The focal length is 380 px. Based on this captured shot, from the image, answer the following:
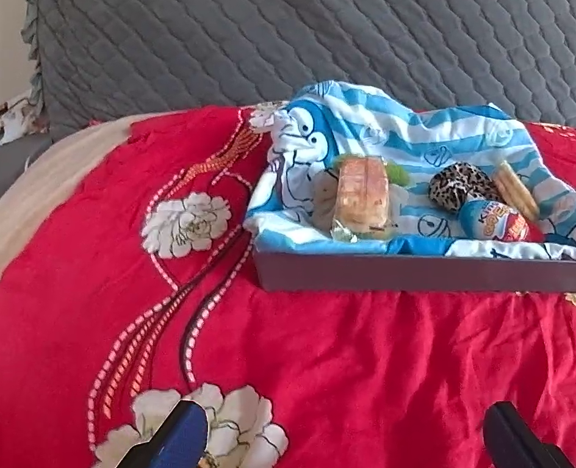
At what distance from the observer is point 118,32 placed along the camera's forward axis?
1.915 ft

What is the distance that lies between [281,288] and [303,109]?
217 mm

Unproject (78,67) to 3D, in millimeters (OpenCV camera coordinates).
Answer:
(-421, -343, 612)

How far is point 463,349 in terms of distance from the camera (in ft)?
0.751

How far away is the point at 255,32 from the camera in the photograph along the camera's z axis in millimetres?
597

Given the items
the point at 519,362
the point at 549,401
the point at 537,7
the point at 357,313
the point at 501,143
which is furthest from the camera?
the point at 537,7

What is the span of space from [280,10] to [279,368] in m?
0.588

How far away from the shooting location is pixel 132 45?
598 mm

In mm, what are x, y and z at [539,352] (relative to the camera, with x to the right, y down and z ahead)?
(177, 79, 214)

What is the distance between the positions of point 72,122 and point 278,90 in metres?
0.427

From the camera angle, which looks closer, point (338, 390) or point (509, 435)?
point (509, 435)

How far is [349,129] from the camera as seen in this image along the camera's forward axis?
1.368ft

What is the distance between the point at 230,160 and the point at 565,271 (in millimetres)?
371

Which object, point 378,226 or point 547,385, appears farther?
point 378,226

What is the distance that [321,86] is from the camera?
1.348 feet

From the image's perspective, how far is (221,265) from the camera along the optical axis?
0.311 meters

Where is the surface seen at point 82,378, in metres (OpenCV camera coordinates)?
(-0.150, 0.092, 0.224)

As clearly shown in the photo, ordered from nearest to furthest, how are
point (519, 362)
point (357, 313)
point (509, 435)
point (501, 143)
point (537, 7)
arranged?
point (509, 435) < point (519, 362) < point (357, 313) < point (501, 143) < point (537, 7)

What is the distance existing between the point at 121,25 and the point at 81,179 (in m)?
0.345

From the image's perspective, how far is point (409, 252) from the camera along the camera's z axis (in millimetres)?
263

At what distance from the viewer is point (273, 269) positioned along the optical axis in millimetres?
280

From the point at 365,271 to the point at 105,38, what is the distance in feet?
2.167

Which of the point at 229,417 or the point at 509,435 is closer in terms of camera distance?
the point at 509,435
